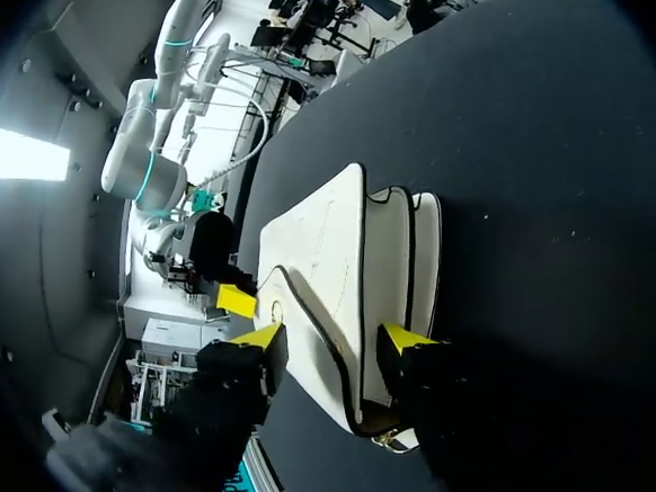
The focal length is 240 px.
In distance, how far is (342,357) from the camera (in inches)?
3.88

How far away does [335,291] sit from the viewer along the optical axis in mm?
107

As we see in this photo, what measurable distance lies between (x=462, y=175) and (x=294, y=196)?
27.0cm

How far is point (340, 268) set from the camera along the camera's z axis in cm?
10.5

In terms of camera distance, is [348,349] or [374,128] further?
[374,128]

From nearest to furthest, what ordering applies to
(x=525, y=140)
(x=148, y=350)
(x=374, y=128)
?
(x=525, y=140)
(x=374, y=128)
(x=148, y=350)

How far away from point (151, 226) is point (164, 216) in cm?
3.0

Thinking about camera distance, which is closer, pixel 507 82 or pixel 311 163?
pixel 507 82

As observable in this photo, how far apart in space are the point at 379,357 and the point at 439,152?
127 mm

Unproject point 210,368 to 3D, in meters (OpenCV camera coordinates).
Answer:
(-0.043, 0.044, 0.070)

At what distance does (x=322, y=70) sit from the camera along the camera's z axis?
1456 mm

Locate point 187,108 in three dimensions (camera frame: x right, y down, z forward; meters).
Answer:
(-1.172, -1.131, 1.483)

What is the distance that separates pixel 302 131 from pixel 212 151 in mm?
4546

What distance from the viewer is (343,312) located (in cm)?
10.1

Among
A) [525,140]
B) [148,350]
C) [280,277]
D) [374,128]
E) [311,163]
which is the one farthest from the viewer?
[148,350]

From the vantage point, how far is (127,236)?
153.35 inches

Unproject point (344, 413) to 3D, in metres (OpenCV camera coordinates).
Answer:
(0.007, 0.077, 0.090)

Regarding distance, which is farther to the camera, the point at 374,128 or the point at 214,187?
the point at 214,187

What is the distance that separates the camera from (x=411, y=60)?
15.8 cm

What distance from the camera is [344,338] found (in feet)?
0.326

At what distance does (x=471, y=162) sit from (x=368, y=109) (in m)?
0.141

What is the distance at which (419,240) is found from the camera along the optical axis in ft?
0.409

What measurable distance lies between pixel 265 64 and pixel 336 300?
217.1cm
